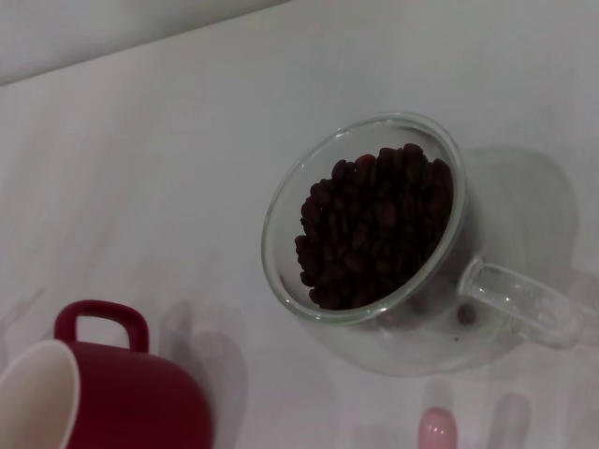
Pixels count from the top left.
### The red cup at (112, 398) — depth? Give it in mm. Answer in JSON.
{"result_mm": 256}

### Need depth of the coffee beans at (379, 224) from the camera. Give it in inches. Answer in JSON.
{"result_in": 9.0}

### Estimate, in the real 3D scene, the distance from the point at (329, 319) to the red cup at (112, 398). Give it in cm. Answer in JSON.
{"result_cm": 11.9}

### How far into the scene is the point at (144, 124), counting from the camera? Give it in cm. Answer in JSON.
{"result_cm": 50.3}

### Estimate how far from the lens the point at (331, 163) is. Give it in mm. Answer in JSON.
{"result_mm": 244}

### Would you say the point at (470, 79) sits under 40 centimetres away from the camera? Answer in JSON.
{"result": true}

